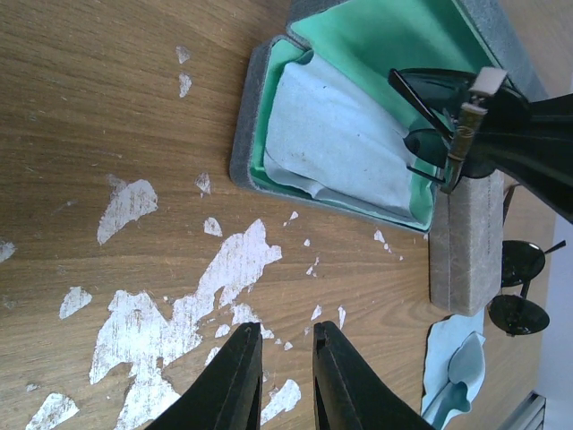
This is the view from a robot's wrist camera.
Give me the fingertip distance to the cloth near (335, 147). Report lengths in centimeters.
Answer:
12.3
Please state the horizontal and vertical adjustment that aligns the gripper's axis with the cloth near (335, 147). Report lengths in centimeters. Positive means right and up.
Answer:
2.6, 2.5
